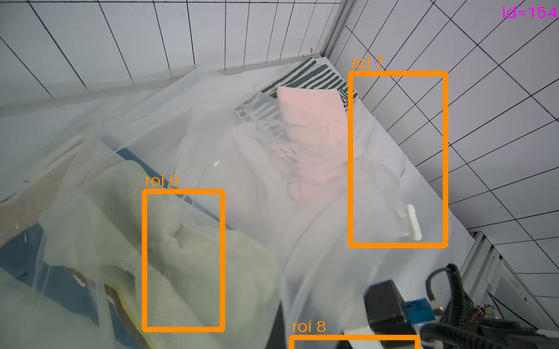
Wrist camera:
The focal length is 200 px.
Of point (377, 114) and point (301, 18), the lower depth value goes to point (301, 18).
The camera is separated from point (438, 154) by 54 centimeters.
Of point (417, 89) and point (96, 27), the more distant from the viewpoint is point (417, 89).
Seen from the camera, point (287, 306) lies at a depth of 8 centimeters.
